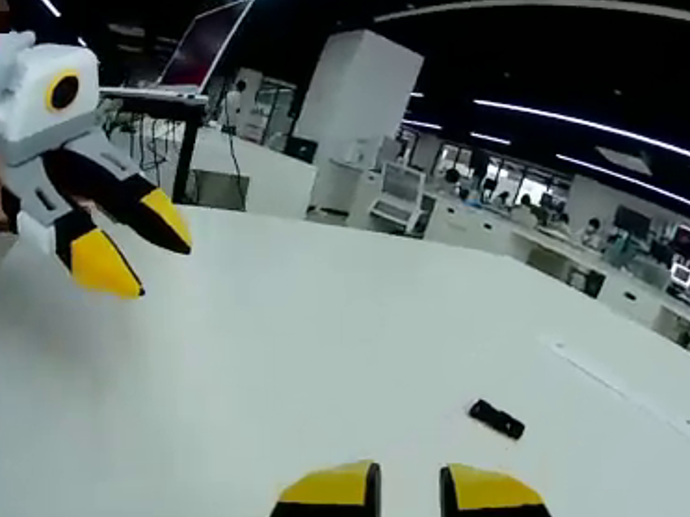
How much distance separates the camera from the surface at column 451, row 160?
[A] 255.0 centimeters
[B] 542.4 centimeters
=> B
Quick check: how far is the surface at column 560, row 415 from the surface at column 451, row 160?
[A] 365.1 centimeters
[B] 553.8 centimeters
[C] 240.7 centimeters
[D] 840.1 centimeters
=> B
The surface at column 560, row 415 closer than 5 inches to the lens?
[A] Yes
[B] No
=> B
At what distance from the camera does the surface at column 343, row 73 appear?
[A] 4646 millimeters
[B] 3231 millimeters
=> A
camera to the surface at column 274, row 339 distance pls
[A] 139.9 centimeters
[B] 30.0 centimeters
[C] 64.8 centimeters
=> B
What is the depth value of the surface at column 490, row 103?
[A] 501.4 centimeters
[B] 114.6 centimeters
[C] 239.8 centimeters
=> A
